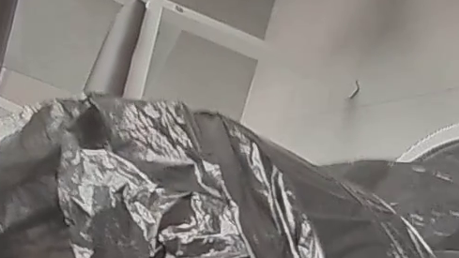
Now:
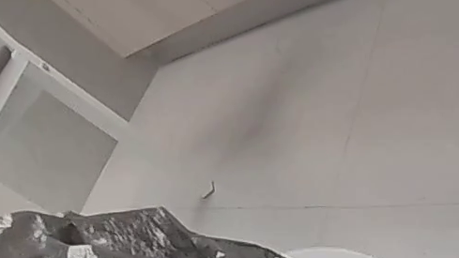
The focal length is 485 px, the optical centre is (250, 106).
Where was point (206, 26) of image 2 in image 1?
out of view
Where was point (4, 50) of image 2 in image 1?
[138, 3]
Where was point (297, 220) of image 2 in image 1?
[443, 104]
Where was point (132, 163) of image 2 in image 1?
[277, 78]
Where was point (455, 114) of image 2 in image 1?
out of view
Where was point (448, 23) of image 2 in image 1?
out of view
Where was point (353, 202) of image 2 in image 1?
out of view
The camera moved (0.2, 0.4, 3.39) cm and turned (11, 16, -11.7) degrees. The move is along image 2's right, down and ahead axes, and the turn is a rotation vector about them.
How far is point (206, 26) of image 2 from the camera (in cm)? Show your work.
In image 1: out of view, so can't triangulate
Estimated depth ≈ 119.8 cm
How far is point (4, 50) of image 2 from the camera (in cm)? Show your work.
In image 1: (138, 3)
Lens distortion: too large to triangulate
Estimated depth ≈ 60.7 cm
